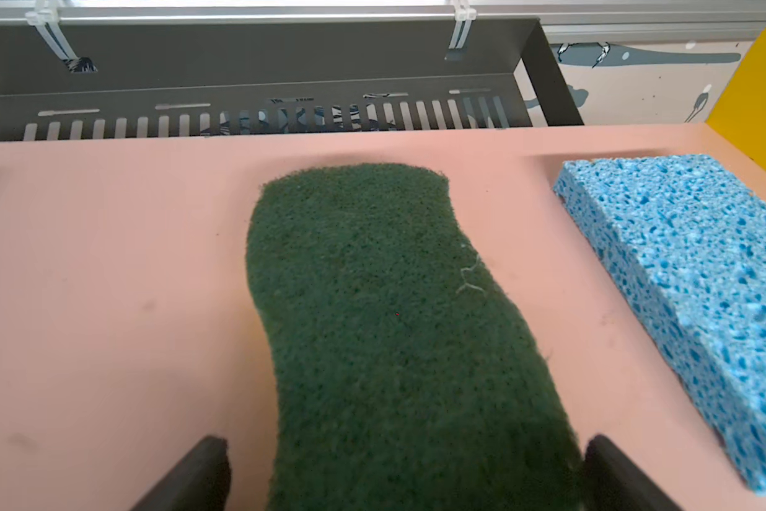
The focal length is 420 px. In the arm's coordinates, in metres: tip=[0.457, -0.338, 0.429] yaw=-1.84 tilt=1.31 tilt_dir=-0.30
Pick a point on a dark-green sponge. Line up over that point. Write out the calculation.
Dark-green sponge: at (352, 226)
Spot straight below the gripper: (396, 476)
Error right in the image: about -0.017 m
Error up in the image: about 0.062 m
Image right, in the arm's axes = (cos(yaw), sin(yaw)) = (cos(-1.84), sin(-1.84)) = (-0.266, -0.964)
Image up, in the arm's axes = (-sin(yaw), cos(yaw)) = (0.964, -0.266)
Move = error right * image right + error up * image up = -0.017 * (-0.266, -0.964) + 0.062 * (0.964, -0.266) = (0.064, 0.000) m
Target = tip + move = (0.457, -0.338) + (0.064, 0.000) = (0.521, -0.338) m
Distance to move = sqrt(0.064^2 + 0.000^2) = 0.064 m
Lined up to begin with (within 0.02 m)? 0.064 >= 0.02, so no
